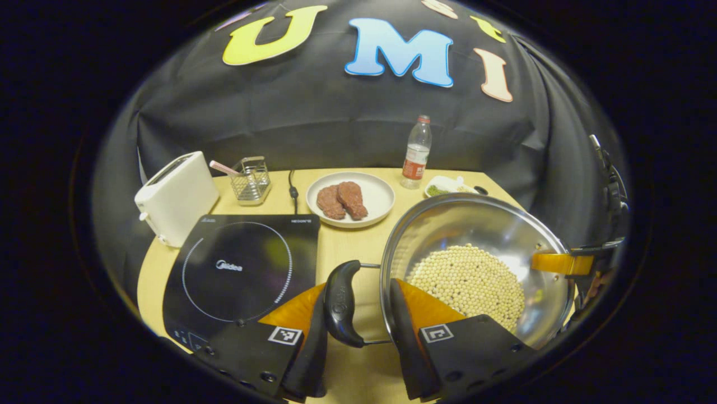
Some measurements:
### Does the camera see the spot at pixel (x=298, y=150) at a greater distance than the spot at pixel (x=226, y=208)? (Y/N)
Y

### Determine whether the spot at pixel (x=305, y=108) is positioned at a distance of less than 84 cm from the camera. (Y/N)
Y

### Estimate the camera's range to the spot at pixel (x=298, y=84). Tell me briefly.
Roughly 38.5 cm from the viewpoint.

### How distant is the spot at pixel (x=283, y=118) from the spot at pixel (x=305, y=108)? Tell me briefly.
Somewhere around 7.8 cm.

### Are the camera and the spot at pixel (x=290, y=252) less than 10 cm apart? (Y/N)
N

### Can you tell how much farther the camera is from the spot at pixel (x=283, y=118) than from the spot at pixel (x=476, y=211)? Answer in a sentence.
It's 23.0 cm deeper.

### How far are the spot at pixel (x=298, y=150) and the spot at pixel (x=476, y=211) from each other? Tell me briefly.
About 52.4 cm, straight-line.

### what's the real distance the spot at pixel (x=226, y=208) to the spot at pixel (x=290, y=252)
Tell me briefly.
30.8 cm or so.

